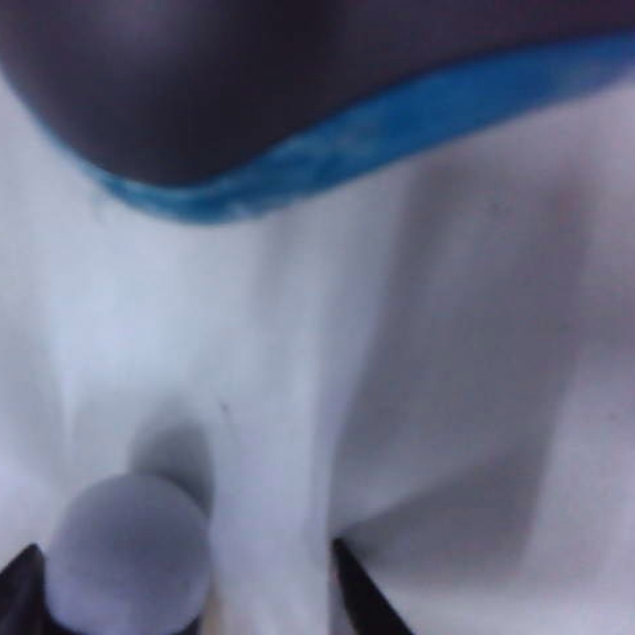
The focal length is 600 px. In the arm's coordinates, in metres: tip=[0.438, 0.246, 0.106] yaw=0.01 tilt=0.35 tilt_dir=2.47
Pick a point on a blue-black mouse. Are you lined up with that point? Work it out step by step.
Blue-black mouse: pixel (216, 107)
Where the gripper would land: (192, 549)
Gap right in the picture ~ 0.004 m
Gap up in the picture ~ 0.066 m
Picture right, in the arm's axes = (cos(yaw), sin(yaw)) = (cos(0.01), sin(0.01)) = (1.000, 0.010)
Picture up, in the arm's axes = (-sin(yaw), cos(yaw)) = (-0.010, 1.000)
Move = gap right * picture right + gap up * picture up = 0.004 * (1.000, 0.010) + 0.066 * (-0.010, 1.000) = (0.003, 0.066) m
Target = tip + move = (0.438, 0.246) + (0.003, 0.066) = (0.441, 0.312) m
Distance to move = sqrt(0.003**2 + 0.066**2) = 0.066 m
Lined up (within 0.02 m)? 0.066 >= 0.02, so no
